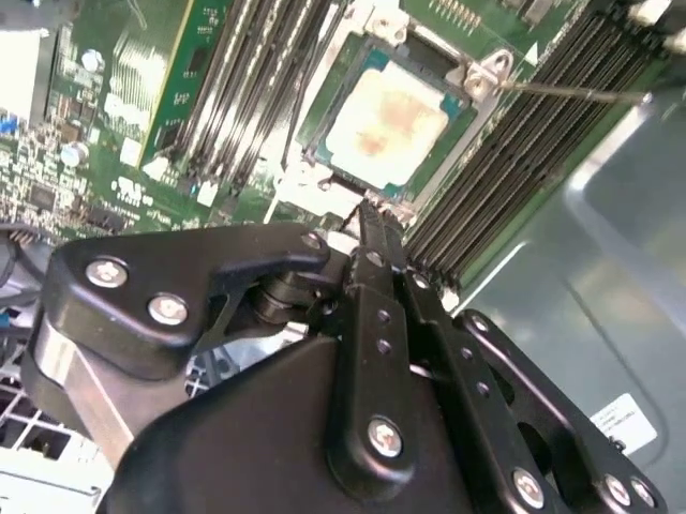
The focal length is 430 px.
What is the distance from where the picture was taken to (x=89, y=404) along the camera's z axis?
0.07m

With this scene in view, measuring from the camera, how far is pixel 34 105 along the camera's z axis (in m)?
0.18

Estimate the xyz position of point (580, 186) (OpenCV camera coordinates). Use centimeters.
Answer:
(11.3, -3.2, 19.9)

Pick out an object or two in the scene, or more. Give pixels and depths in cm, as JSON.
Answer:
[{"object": "cpu", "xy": [385, 127], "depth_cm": 18.3}]

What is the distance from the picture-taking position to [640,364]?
14.0 centimetres

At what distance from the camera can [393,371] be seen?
7.7 centimetres

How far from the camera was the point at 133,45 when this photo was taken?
17.2 cm

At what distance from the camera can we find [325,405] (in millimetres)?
71

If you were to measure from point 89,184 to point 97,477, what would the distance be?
14.8 cm

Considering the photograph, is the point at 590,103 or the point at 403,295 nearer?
the point at 403,295

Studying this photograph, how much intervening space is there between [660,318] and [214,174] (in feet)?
0.60

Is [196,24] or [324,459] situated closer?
[324,459]

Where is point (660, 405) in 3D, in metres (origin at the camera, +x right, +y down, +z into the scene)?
(0.098, 0.046, 0.129)

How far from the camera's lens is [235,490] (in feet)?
0.17

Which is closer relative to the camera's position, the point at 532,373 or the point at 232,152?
the point at 532,373

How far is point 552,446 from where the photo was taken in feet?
0.31

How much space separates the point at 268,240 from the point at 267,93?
10.1 centimetres
